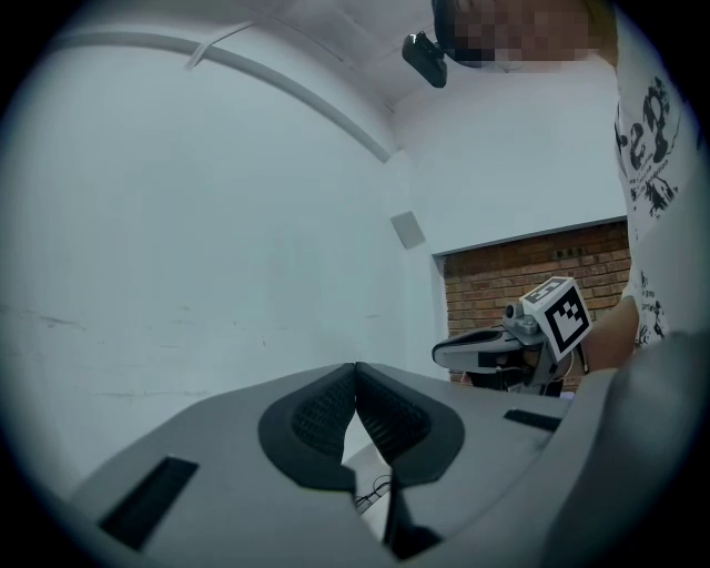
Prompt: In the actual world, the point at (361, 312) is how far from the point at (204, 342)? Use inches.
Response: roughly 22.4in

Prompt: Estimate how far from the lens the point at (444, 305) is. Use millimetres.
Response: roughly 1082mm

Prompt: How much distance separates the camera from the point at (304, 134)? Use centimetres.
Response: roughly 61.4cm

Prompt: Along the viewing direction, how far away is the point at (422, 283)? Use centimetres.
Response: roughly 100.6cm

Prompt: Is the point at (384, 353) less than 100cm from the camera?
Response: yes

